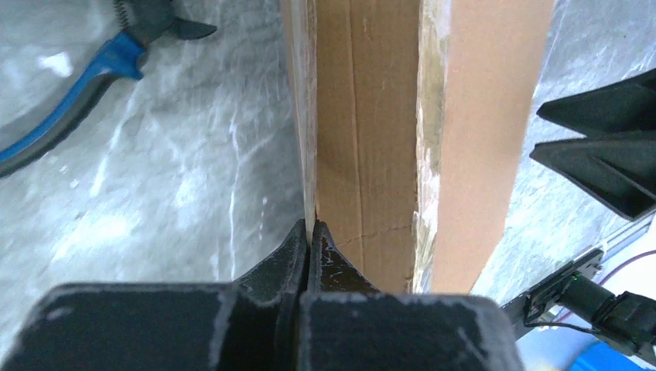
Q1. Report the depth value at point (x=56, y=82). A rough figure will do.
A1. Around 159 millimetres

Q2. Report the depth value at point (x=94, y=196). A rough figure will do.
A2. Around 187 millimetres

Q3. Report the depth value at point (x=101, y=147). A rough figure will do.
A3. Around 179 millimetres

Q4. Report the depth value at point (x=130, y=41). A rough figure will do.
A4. Around 151 millimetres

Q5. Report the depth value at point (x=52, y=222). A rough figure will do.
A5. Around 182 millimetres

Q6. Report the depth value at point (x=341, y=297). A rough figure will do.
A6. Around 34 millimetres

